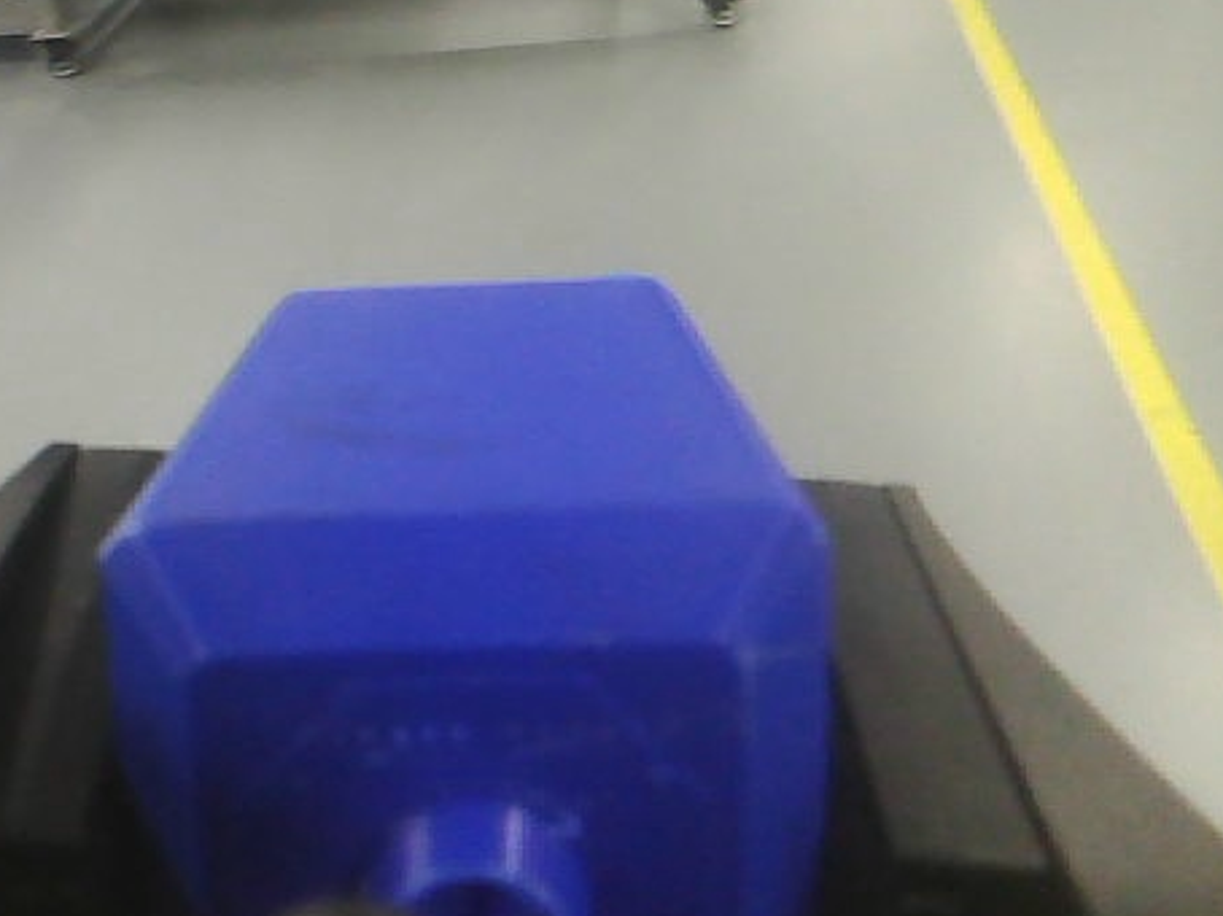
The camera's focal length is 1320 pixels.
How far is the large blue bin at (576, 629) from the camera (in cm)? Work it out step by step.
Real span ≈ 4.4 cm
Edge pixels: (111, 629), (828, 629)
Apparent span = 828 − 111 = 717 px
Distance = focal length × real span ÷ apparent span = 1320 × 4.4 ÷ 717 = 8.1 cm
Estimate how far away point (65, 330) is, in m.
2.020
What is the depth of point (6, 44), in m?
3.067
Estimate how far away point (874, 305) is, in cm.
178.6
